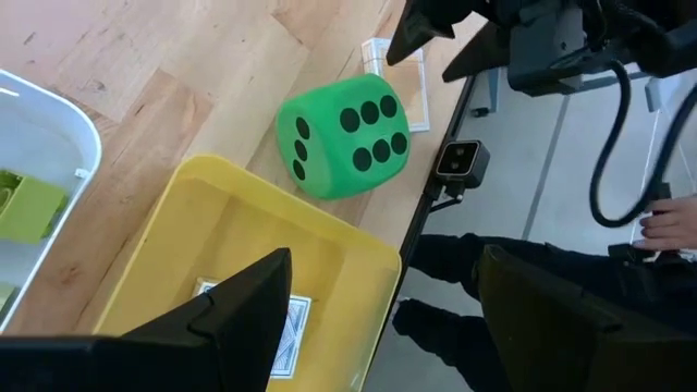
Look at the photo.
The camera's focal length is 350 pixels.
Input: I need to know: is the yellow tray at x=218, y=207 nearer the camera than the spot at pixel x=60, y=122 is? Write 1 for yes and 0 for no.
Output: 0
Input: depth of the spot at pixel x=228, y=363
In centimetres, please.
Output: The camera is 6.4 cm from the spot at pixel x=228, y=363.
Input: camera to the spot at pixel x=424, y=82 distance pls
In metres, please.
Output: Around 0.370 m.
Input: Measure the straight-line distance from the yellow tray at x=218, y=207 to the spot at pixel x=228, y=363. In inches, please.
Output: Somewhere around 8.6 in.
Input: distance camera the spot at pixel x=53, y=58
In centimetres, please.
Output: The camera is 21.0 cm from the spot at pixel x=53, y=58.
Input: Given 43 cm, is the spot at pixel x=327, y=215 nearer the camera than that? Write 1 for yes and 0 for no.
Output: 1
